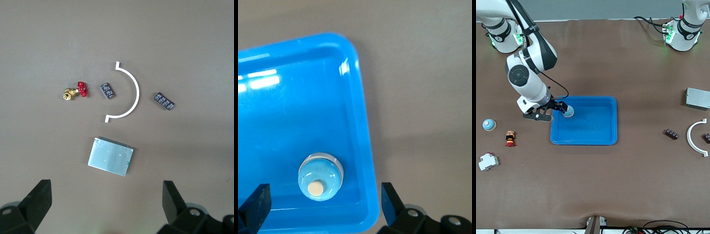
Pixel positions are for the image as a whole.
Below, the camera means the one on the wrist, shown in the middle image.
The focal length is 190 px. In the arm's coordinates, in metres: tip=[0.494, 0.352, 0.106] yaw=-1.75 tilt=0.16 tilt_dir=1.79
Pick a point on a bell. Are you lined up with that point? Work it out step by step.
Bell: at (322, 170)
Where the gripper would land: (340, 146)
Offset right in the picture: about -0.020 m
Offset up in the picture: about -0.023 m
Picture right, in the arm's axes = (cos(yaw), sin(yaw)) = (cos(-1.75), sin(-1.75)) = (-0.178, -0.984)
Picture up, in the arm's axes = (-sin(yaw), cos(yaw)) = (0.984, -0.178)
Move = offset right * picture right + offset up * picture up = -0.020 * (-0.178, -0.984) + (-0.023) * (0.984, -0.178) = (-0.019, 0.024) m
Target = tip + move = (0.494, 0.352) + (-0.019, 0.024) = (0.475, 0.376) m
Length of the move = sqrt((-0.019)^2 + 0.024^2) = 0.031 m
Lined up (within 0.02 m)? 0.031 >= 0.02, so no
